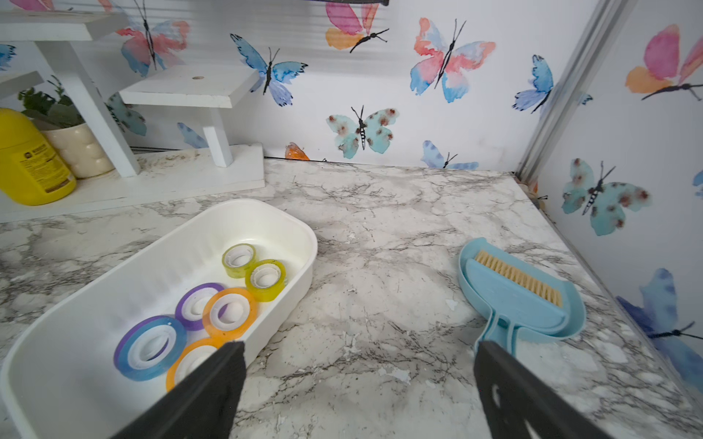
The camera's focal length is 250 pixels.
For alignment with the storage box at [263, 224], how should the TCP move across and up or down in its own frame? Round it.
13 centimeters to the left / 7 centimeters down.
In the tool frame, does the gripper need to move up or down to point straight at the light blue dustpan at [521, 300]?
Down.
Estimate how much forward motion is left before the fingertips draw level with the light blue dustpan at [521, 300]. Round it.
16 centimeters.
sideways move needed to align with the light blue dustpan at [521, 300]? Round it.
20 centimeters to the right.
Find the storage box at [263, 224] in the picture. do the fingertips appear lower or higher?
Lower.
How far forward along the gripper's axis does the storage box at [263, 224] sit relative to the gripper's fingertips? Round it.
23 centimeters.
